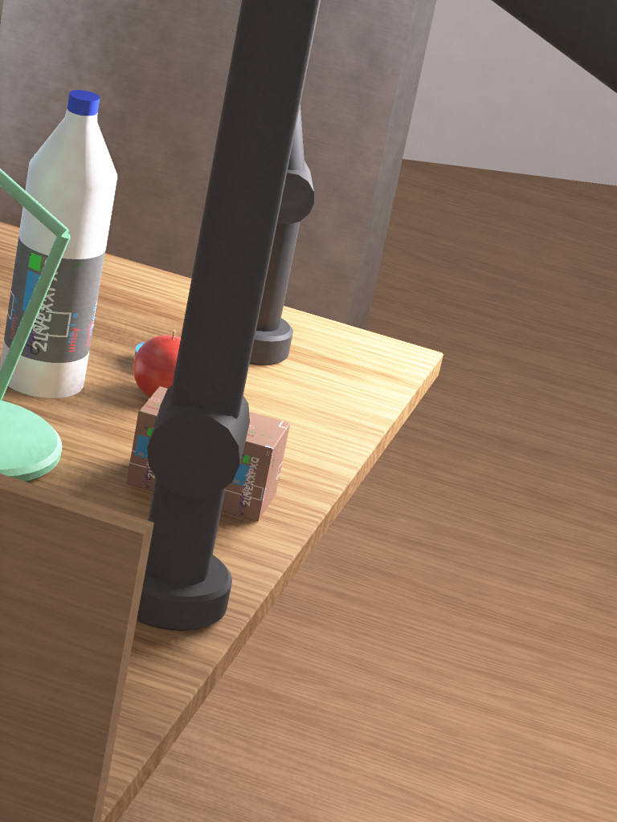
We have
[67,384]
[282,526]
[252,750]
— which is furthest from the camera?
[252,750]

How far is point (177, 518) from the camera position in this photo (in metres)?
2.071

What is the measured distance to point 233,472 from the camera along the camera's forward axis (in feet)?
6.674

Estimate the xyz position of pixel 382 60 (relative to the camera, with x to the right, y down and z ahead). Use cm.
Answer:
(11.9, -56.9, 392.6)

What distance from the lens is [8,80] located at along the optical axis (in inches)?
162.95

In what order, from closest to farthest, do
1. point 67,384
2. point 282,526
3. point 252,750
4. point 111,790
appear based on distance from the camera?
1. point 111,790
2. point 282,526
3. point 67,384
4. point 252,750

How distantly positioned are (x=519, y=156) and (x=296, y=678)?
2276mm

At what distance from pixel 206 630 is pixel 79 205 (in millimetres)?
494

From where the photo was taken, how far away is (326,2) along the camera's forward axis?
3918 millimetres

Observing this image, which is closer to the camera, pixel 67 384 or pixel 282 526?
pixel 282 526

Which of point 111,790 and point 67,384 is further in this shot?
point 67,384

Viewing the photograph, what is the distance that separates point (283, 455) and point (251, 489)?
0.156 metres

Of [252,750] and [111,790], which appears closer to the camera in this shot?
[111,790]

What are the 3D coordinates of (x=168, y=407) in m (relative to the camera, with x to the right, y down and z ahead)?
(-0.119, -0.003, 2.048)

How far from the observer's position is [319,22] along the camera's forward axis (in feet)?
12.908

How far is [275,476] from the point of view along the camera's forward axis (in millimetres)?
2329

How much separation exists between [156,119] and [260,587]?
79.11 inches

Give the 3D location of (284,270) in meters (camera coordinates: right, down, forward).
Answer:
(-0.026, -0.151, 2.603)

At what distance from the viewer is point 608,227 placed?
5.063m

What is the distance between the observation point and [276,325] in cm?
263.6

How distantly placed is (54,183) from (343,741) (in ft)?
3.372

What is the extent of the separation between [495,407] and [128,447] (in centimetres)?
180.7

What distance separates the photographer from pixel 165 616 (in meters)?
2.087
